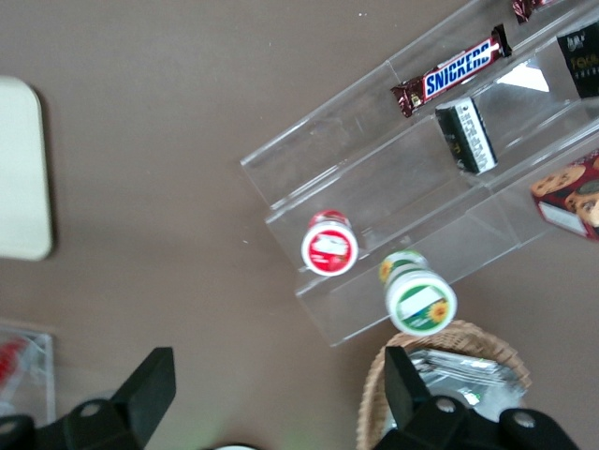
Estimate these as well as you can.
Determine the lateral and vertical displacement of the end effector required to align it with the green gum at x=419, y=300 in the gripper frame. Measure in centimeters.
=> right: 10.7 cm; down: 2.9 cm
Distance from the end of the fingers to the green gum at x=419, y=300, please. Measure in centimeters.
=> roughly 18.3 cm
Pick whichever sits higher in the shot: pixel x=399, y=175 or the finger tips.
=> pixel x=399, y=175
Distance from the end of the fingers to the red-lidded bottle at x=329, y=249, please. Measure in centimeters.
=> roughly 21.2 cm
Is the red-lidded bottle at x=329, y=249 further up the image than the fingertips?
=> yes
